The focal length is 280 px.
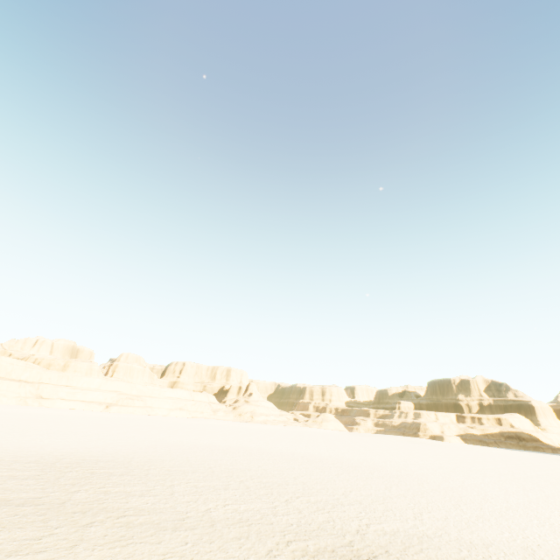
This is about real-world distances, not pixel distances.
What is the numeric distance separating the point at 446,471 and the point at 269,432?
123 ft

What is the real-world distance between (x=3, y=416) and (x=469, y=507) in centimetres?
5202

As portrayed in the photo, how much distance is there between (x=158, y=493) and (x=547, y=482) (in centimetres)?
3213

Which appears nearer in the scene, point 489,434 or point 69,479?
point 69,479

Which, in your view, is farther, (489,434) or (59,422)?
(489,434)

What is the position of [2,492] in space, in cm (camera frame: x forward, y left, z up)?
(988, 981, -749)

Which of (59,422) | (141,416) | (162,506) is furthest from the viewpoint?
(141,416)

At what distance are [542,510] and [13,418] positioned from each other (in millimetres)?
52834

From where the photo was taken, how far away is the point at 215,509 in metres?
10.1

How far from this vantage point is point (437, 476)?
867 inches

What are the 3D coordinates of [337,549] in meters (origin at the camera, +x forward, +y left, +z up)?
(7.88, -1.61, -7.59)

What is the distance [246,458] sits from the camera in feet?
71.6

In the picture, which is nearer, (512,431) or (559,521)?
(559,521)

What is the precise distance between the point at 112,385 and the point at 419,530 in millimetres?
87454

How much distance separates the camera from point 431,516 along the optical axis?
1170cm

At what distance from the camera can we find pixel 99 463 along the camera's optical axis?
15.7m

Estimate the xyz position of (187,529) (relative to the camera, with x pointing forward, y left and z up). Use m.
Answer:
(8.27, 2.73, -7.37)

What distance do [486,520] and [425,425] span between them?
8109 cm

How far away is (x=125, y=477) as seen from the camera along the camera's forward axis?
13.3m

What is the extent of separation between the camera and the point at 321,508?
11.4 metres

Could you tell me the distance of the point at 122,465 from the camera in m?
15.6

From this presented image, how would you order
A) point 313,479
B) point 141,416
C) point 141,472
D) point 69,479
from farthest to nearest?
point 141,416, point 313,479, point 141,472, point 69,479

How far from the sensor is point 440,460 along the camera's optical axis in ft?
111
